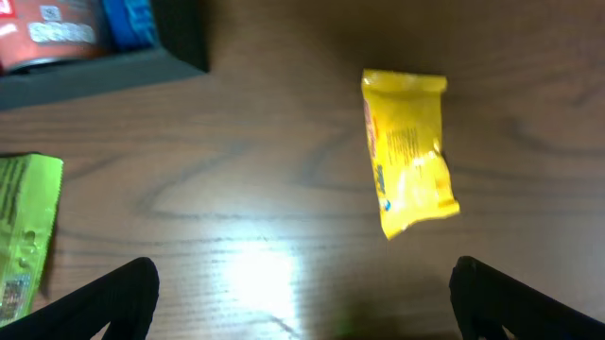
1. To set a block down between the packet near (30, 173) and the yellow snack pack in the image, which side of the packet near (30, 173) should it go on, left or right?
right
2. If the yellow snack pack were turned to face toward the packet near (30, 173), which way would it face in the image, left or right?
left
